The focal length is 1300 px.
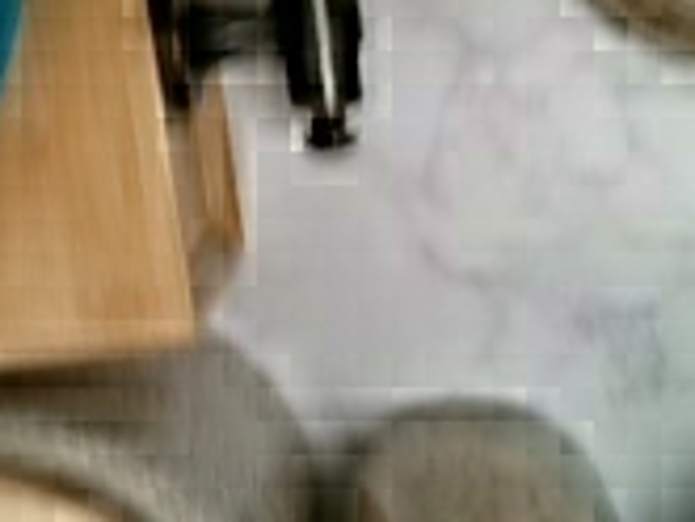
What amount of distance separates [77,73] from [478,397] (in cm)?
21.4

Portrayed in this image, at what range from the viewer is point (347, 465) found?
1.586 ft

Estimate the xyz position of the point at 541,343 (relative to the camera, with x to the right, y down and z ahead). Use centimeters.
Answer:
(6.7, 2.8, 47.2)

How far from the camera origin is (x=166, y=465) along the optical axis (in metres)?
0.35

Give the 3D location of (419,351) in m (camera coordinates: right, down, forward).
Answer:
(0.025, 0.032, 0.475)

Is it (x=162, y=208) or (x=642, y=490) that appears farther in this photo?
(x=642, y=490)

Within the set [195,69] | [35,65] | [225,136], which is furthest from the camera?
[225,136]

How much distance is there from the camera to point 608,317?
469 millimetres

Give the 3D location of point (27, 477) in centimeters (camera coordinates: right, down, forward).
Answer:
(-7.7, 5.3, 31.2)

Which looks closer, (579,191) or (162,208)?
(162,208)

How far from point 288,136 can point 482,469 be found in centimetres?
13.1

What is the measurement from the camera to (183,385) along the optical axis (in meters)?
0.41

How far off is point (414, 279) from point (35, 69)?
0.613ft

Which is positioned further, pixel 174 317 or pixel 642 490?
pixel 642 490

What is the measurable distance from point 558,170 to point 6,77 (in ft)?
0.68

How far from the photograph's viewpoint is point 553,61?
45.0 centimetres

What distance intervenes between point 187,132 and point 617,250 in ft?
0.55

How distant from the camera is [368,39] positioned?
0.45 m

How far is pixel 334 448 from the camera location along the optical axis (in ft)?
1.59

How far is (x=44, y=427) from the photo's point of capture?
1.125 feet

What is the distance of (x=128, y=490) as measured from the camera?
324 mm

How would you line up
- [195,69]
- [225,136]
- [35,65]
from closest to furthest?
1. [35,65]
2. [195,69]
3. [225,136]
